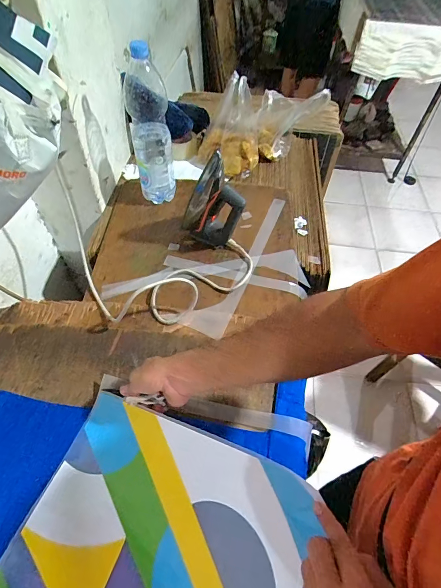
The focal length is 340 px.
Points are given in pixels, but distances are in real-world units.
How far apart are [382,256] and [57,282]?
1.658 meters

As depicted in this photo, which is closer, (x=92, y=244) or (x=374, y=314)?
(x=374, y=314)

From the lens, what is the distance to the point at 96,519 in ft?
1.558

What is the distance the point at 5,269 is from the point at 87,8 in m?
0.571

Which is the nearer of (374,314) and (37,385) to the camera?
(374,314)

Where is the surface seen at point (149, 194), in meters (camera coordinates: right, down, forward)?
(-0.177, -0.249, 0.849)

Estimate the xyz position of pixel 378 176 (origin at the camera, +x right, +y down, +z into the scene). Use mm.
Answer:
(1086, -805, 2342)

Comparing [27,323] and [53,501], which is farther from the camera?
[27,323]

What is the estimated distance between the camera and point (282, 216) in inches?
33.64

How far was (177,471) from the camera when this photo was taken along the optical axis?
47.0cm

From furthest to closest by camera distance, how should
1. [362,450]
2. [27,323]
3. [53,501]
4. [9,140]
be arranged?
[362,450], [27,323], [53,501], [9,140]

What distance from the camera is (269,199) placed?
3.034 feet

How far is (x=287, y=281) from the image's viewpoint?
75.3cm

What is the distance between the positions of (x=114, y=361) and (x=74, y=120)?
0.490m

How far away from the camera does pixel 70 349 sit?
63.4 centimetres

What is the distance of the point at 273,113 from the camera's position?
94.8 cm

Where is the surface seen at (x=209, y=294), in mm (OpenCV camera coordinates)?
(-23, 1, 720)

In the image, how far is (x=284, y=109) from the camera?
94.4cm

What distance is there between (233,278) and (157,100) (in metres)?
0.399

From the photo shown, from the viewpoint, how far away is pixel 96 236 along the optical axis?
0.822 metres

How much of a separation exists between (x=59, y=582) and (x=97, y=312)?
416 millimetres

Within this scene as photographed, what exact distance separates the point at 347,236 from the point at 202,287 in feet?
5.063

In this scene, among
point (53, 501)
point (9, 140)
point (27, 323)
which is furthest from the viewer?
point (27, 323)
